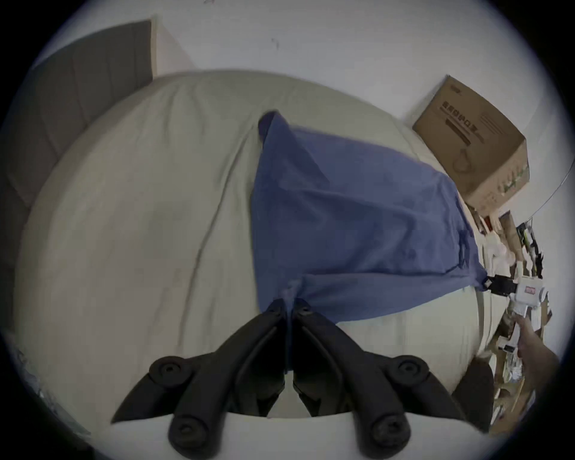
From the lens, the spot at <416, 256> is about 0.209m away.
The spot at <210, 144> is at a depth of 0.227m.
In camera coordinates, the spot at <396, 268> has a depth of 0.197m.
From where the picture was taken, the spot at <218, 284> is about 0.142m away.
The spot at <362, 307> is at a depth of 0.166m.
The range from the camera to the spot at <263, 276> is 0.157m.
Taking depth into account, the spot at <218, 284> and the spot at <211, 201> are 0.094m apart.
The spot at <211, 201> appears at a camera distance of 0.181m.
